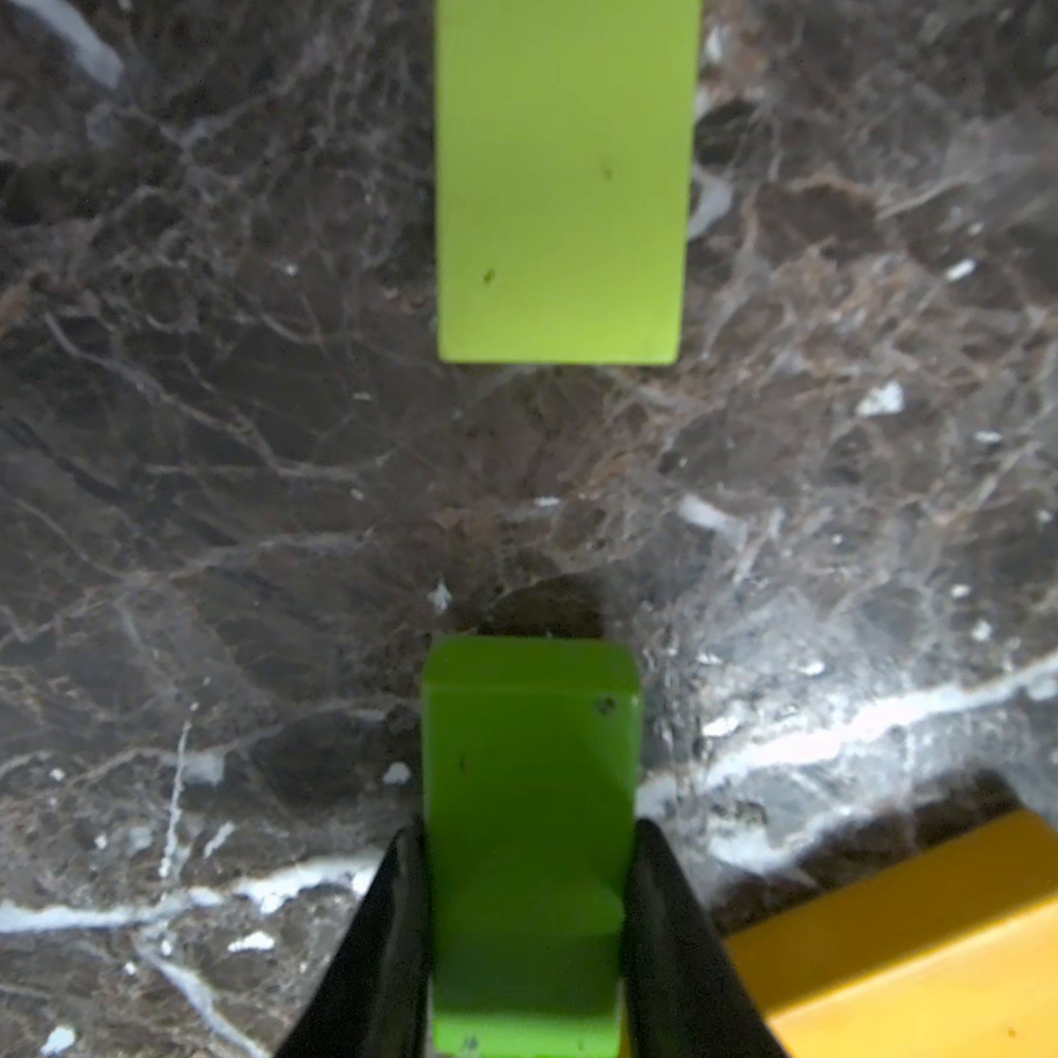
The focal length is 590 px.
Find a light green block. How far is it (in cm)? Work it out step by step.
Location: (566, 82)
Edges: (436, 182), (689, 182)
Size in pixels = 689 - 436 = 253 px
Real size ≈ 2.9 cm
Depth = focal length * real size / size in pixels = 590 * 2.9 / 253 = 6.8 cm
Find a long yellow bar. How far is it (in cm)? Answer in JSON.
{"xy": [972, 953], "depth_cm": 8.5}
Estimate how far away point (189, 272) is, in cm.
8.8
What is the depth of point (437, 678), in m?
0.080
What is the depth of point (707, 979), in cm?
6.3
